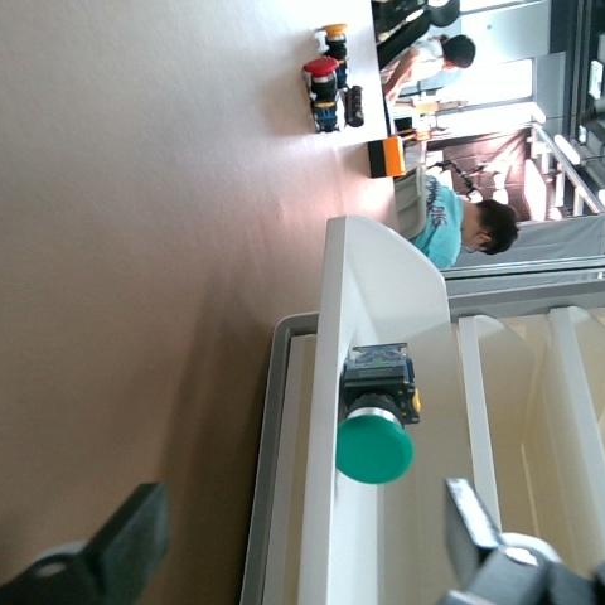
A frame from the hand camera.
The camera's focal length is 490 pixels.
Tell me whether the button at pixel x=373, y=443 is left or right of the end effector.
right
Forward distance along the tool axis, fingertips to the button at pixel x=373, y=443 (inches)?
2.5 in
